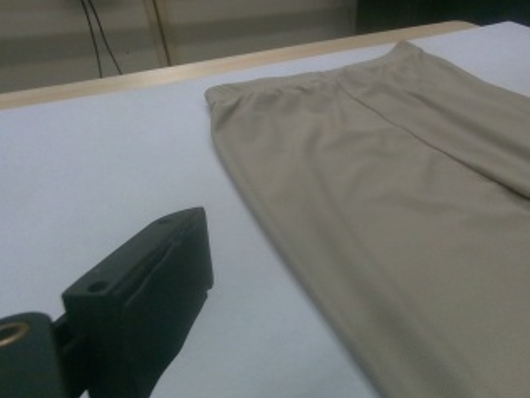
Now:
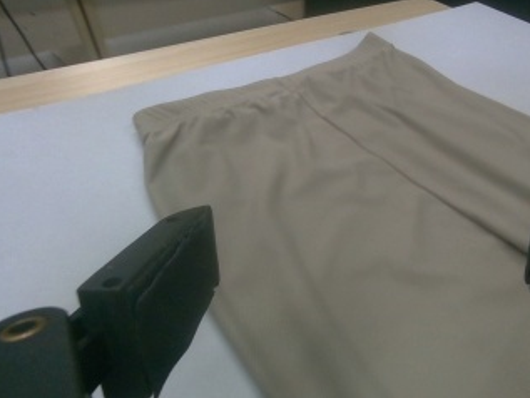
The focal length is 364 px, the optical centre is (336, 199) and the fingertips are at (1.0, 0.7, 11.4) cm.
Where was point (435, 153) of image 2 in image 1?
[450, 125]
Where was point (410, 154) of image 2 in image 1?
[427, 126]
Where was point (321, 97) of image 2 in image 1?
[355, 84]
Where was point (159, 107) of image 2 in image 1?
[225, 86]
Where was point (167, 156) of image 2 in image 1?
[228, 117]
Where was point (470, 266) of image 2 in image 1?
[471, 202]
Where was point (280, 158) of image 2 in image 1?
[316, 123]
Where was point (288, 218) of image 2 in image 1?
[319, 163]
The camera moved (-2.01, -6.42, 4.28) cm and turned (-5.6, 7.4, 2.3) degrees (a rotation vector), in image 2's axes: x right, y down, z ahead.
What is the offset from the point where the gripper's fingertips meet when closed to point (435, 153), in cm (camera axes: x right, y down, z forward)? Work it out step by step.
In image 1: (450, 125)
Lens distortion: small
Corrected for the turn = (450, 125) rotated by (5.6, -7.4, -2.3) degrees = (399, 86)
Parallax in y = 86 − 153 = -67 px
Pixels from centre = 86 − 199 = -113 px
Depth = (focal length × move down − pixels from centre × move ahead) ÷ parallax = (364 × (-6.42) − (-113) × 4.28) ÷ (-67) = (-2336.88 − (-483.64)) ÷ (-67) = -1853.24 ÷ (-67) = 27.7 cm
Right of the camera = (x − centre x) × depth ÷ focal length = (435 − 336) × 27.7 ÷ 364 = 7.5 cm
Down from the camera = (y − centre y) × depth ÷ focal length = (153 − 199) × 27.7 ÷ 364 = -3.5 cm
From the fingertips = (right, down, depth) − fingertips = (7.5, -3.5, 27.7) − (1.0, 0.7, 11.4) = (6.5, -4.2, 16.3) cm
If I closed now, would that point be between the fingertips? no
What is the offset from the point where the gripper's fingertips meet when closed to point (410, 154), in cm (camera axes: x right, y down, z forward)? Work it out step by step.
In image 1: (427, 126)
Lens distortion: small
Corrected for the turn = (427, 126) rotated by (5.6, -7.4, -2.3) degrees = (376, 88)
Parallax in y = 88 − 154 = -66 px
Pixels from centre = 88 − 199 = -111 px
Depth = (focal length × move down − pixels from centre × move ahead) ÷ parallax = (364 × (-6.42) − (-111) × 4.28) ÷ (-66) = (-2336.88 − (-475.08)) ÷ (-66) = -1861.8 ÷ (-66) = 28.2 cm
Right of the camera = (x − centre x) × depth ÷ focal length = (410 − 336) × 28.2 ÷ 364 = 5.7 cm
Down from the camera = (y − centre y) × depth ÷ focal length = (154 − 199) × 28.2 ÷ 364 = -3.5 cm
From the fingertips = (right, down, depth) − fingertips = (5.7, -3.5, 28.2) − (1.0, 0.7, 11.4) = (4.7, -4.2, 16.8) cm
If I closed now, would that point be between the fingertips? no
